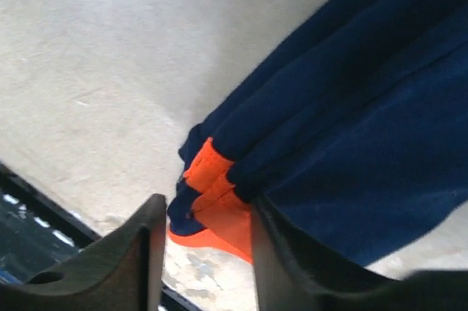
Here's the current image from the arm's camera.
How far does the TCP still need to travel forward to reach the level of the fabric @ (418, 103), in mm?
12 mm

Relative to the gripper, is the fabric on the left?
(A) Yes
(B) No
B

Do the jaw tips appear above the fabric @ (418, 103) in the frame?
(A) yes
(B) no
B

